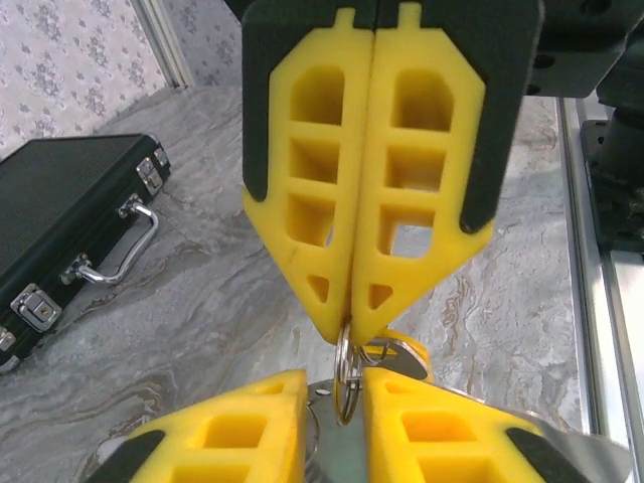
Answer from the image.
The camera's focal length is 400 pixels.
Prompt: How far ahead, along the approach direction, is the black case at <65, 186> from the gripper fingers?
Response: 13.0 in

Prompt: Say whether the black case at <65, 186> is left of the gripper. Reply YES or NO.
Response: YES

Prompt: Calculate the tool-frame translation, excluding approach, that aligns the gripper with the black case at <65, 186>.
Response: left: 11.2 in and down: 2.2 in

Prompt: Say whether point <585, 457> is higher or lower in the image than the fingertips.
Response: lower

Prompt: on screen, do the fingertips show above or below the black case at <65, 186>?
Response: below

